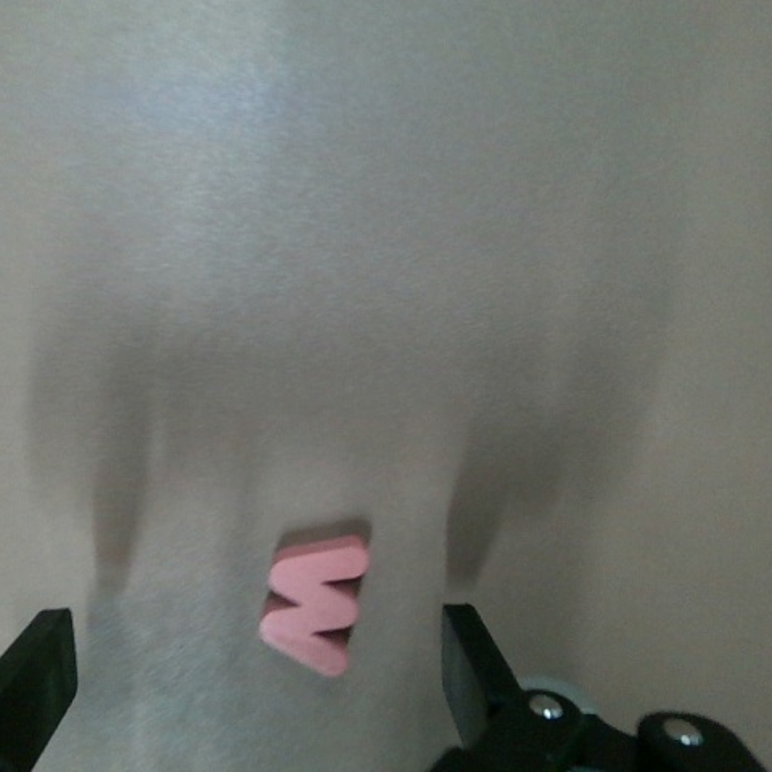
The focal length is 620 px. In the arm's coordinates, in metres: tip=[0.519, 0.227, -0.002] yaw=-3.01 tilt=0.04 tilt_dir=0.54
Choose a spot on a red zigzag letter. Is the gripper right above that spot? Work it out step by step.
Red zigzag letter: at (291, 628)
Going straight down, the gripper lands at: (260, 615)
Offset right in the image ≈ 0.009 m
Offset up in the image ≈ -0.002 m
Image right, in the arm's axes = (cos(yaw), sin(yaw)) = (cos(-3.01), sin(-3.01)) = (-0.991, -0.131)
Image up, in the arm's axes = (-sin(yaw), cos(yaw)) = (0.131, -0.991)
Move = offset right × image right + offset up × image up = 0.009 × (-0.991, -0.131) + (-0.002) × (0.131, -0.991) = (-0.009, 0.001) m
New position = tip + move = (0.519, 0.227) + (-0.009, 0.001) = (0.510, 0.228) m
Length of the move = √((-0.009)² + 0.001²) = 0.009 m
Lined up (within 0.02 m)? 0.009 < 0.02, so yes
